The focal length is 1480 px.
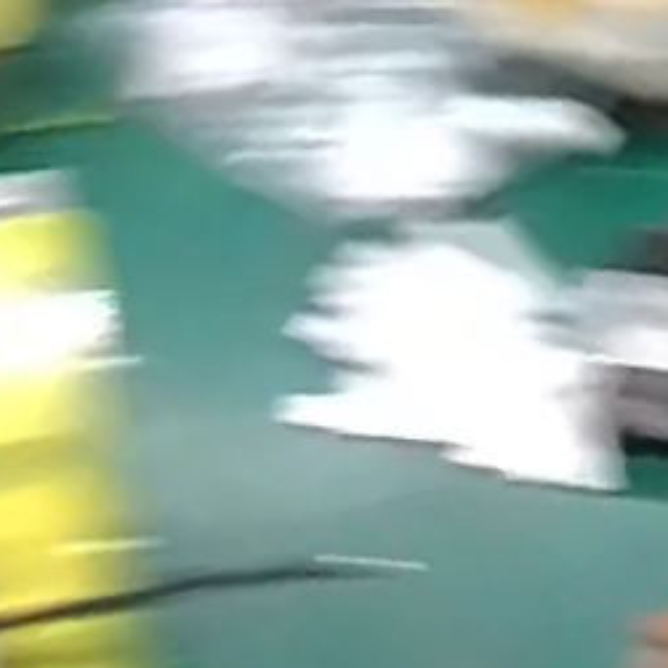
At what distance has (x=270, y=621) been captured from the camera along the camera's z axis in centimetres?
51.5

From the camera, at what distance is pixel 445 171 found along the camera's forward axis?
688 mm

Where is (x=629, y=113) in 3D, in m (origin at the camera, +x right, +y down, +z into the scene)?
(0.135, -0.100, 0.688)

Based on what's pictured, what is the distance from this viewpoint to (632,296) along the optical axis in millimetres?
640

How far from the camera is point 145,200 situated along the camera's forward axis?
0.728m

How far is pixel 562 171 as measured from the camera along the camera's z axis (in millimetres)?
685

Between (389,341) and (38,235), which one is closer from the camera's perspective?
(38,235)

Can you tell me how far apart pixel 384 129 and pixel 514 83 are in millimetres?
63

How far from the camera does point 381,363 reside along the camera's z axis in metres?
0.626

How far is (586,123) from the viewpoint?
0.671 meters

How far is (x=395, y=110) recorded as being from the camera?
2.289 feet

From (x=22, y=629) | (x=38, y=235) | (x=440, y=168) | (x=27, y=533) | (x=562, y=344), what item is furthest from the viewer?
(x=440, y=168)

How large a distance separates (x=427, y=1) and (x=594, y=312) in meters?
0.173

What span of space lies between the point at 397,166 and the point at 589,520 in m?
0.205

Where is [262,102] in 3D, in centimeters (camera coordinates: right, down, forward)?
(-3.5, -11.1, 72.2)

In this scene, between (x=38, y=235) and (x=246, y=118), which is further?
(x=246, y=118)

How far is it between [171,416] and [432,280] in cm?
12.8

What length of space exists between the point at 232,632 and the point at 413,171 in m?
0.260

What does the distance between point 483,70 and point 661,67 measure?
0.078m

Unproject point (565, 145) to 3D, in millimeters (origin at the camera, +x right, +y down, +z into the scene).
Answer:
(104, -84, 675)

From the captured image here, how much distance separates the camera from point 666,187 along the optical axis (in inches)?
26.81

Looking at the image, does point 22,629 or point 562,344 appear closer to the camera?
point 22,629

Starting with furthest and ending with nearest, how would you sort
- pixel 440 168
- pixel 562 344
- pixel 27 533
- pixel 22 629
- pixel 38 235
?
pixel 440 168 → pixel 562 344 → pixel 38 235 → pixel 27 533 → pixel 22 629
